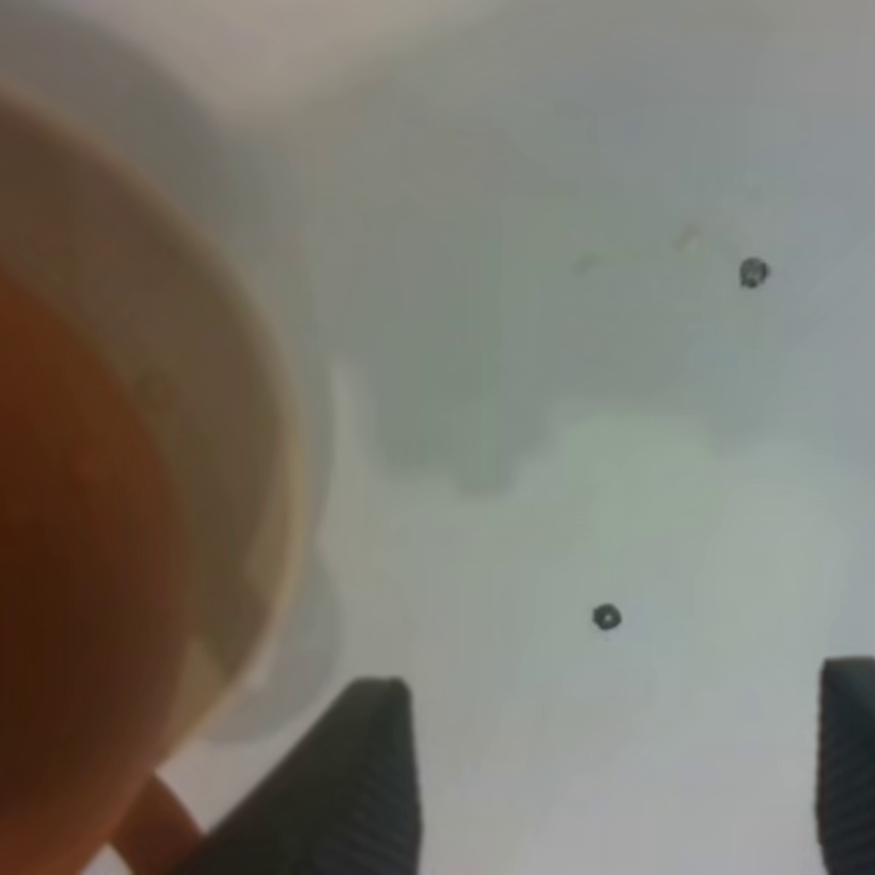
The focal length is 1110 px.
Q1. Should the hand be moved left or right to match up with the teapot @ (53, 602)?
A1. left

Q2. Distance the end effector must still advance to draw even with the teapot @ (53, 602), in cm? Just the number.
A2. 3.7

